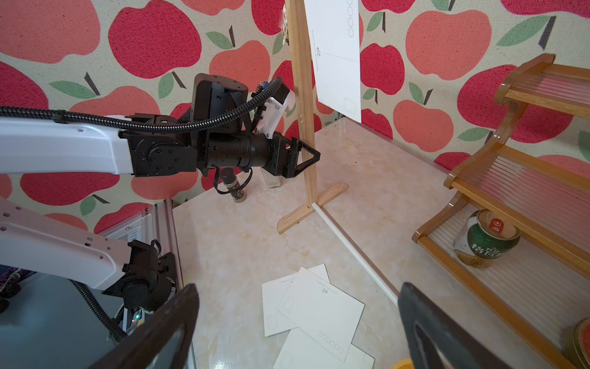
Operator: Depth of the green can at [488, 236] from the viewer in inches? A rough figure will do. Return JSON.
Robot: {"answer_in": 13}
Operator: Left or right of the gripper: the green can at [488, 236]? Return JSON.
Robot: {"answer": "right"}
